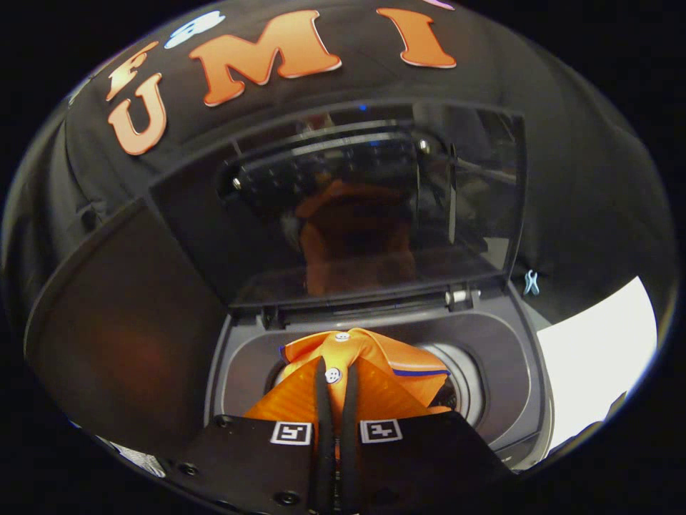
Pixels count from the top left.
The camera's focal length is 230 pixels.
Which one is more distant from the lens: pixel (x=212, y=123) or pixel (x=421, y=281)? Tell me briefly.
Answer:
That's pixel (x=212, y=123).
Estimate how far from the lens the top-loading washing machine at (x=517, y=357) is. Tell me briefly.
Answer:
It's 17.4cm away.
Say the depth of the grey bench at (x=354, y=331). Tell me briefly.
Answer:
I can't find the grey bench in this picture.
